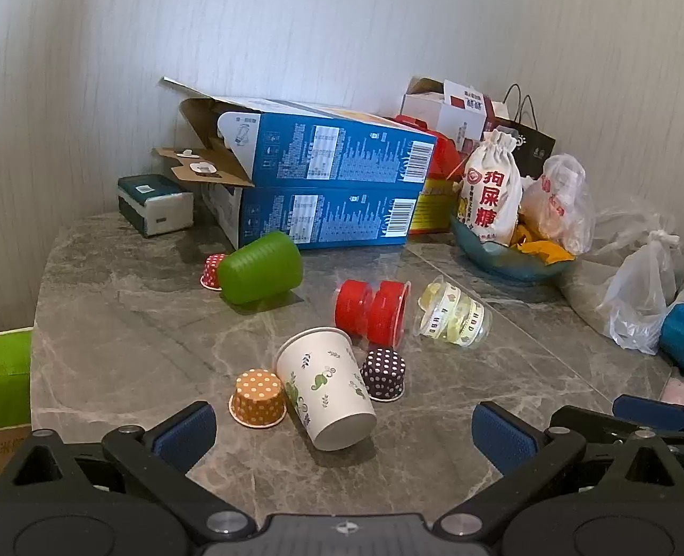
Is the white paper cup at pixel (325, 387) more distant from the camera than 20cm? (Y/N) Y
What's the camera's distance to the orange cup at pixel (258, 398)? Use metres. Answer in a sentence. Measured from the camera, the orange cup at pixel (258, 398) is 0.296m away.
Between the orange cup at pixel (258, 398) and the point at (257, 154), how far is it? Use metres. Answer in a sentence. The distance of the point at (257, 154) from the orange cup at pixel (258, 398) is about 0.321m.
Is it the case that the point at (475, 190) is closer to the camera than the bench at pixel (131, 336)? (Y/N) N
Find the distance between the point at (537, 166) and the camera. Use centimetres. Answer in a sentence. The point at (537, 166) lies at roughly 99.3cm from the camera.
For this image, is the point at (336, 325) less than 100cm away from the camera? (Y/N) Y
